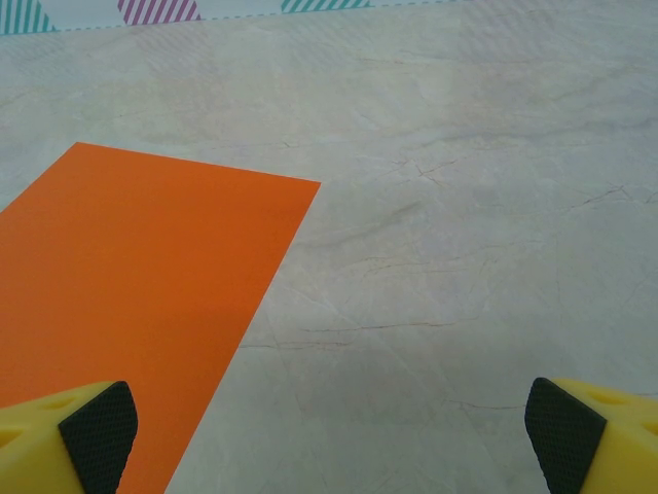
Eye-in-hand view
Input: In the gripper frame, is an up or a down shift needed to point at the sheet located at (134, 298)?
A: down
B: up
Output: A: down
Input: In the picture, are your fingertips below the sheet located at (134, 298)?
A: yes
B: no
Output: A: yes
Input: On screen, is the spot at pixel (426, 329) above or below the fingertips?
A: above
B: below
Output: A: above
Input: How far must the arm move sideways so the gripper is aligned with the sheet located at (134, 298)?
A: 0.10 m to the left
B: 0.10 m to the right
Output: A: 0.10 m to the left
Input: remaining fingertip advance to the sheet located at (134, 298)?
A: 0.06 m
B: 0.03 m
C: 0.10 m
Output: C: 0.10 m
